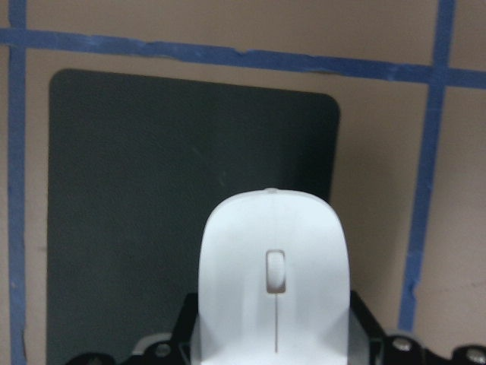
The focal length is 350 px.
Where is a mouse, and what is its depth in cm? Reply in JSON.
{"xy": [274, 284], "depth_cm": 13.3}
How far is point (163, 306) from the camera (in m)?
0.212
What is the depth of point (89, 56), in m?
0.197
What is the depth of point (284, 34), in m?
0.196
